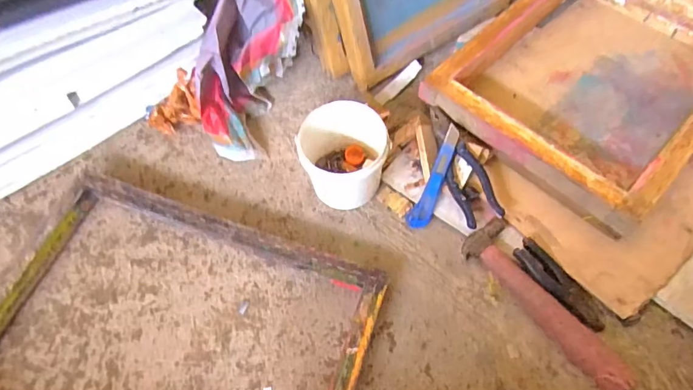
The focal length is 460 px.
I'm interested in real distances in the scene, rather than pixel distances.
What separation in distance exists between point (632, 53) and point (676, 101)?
0.361ft

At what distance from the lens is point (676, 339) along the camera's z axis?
59.3 centimetres

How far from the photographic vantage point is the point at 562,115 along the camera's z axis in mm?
755

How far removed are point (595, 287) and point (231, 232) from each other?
0.507 m

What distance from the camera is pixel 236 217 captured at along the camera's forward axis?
27.41 inches

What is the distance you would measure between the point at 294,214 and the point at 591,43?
601 mm

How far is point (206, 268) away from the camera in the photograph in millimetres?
661

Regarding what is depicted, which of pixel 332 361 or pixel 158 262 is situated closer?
pixel 332 361

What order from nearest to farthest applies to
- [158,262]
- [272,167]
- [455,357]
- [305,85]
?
[455,357] < [158,262] < [272,167] < [305,85]

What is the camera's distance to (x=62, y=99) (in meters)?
0.690

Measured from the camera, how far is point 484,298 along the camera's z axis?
63.3cm

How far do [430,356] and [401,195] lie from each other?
0.235 metres

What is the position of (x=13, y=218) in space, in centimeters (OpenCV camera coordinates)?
(-50.7, 3.6, 69.5)

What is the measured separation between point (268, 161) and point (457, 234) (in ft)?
1.043

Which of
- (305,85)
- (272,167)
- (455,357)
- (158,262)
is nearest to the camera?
(455,357)

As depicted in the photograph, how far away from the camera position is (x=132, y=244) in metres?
0.673

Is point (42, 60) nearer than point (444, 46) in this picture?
Yes

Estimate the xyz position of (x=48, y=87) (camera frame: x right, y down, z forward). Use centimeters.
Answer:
(-43.3, -15.6, 66.4)

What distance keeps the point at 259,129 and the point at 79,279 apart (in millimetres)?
355

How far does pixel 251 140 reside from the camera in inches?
29.19

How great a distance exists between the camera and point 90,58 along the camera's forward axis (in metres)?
0.681

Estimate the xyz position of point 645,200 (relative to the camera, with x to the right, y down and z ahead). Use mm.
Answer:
(387, 7, 591)
